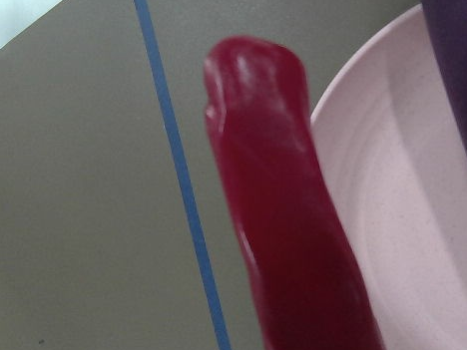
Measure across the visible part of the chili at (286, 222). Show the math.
Physical span ~ 3.4 cm
Edges: (237, 237), (334, 209)
Span in pixels = sqrt((334 - 237)**2 + (237 - 209)**2) = 101 px
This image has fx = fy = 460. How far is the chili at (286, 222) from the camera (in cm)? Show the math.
Depth = focal length * physical span / span in pixels = 460 * 3.4 / 101 = 15.5 cm
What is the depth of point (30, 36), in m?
0.366
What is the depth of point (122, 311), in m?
0.342
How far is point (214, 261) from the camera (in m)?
0.288
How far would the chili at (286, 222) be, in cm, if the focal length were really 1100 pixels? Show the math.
Depth = focal length * physical span / span in pixels = 1100 * 3.4 / 101 = 37.0 cm
